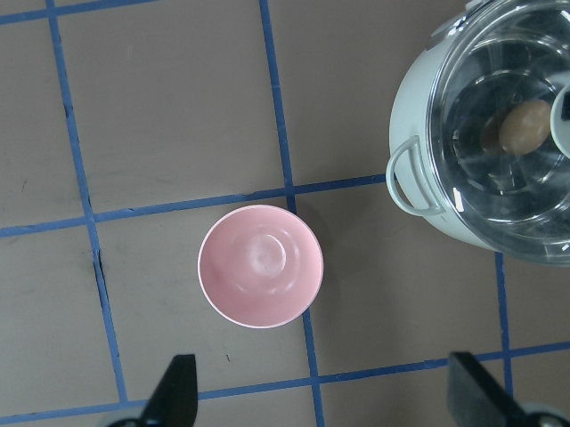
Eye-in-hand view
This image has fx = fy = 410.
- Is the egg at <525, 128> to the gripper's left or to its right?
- Right.
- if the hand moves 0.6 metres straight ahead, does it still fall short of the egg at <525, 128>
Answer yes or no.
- No.
